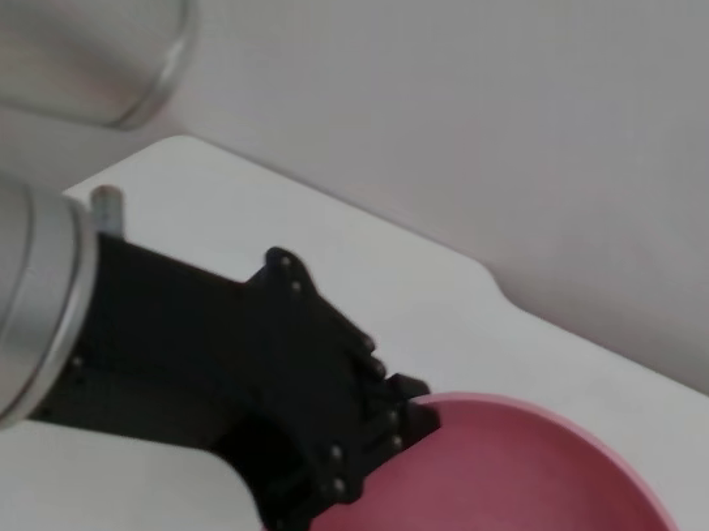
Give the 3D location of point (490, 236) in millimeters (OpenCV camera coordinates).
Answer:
(91, -19, 523)

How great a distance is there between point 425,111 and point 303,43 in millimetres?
111

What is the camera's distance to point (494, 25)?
0.425m

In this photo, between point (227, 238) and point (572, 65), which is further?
point (227, 238)

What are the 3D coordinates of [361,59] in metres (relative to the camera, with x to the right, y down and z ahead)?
(0.004, -0.136, 0.518)

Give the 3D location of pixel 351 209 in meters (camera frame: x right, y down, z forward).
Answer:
(-0.002, -0.045, 0.624)

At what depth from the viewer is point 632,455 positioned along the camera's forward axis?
1.339 feet

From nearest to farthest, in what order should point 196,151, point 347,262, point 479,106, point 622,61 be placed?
1. point 622,61
2. point 479,106
3. point 347,262
4. point 196,151

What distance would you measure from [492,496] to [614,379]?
0.122 m

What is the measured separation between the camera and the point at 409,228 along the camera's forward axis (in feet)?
1.922

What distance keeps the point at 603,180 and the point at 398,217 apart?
0.620 ft

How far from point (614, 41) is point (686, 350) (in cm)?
18.7

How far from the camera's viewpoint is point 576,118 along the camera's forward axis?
419 mm

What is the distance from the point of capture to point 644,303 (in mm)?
458

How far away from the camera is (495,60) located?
0.438 m

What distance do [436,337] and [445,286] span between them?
1.95 inches

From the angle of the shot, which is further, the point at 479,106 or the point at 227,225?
the point at 227,225

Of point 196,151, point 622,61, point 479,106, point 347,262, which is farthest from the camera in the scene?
point 196,151

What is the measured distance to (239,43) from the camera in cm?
61.0

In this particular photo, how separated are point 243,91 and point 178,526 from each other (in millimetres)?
358

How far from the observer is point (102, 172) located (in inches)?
29.06

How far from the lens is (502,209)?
0.499 m

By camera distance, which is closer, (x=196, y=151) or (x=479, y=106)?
(x=479, y=106)
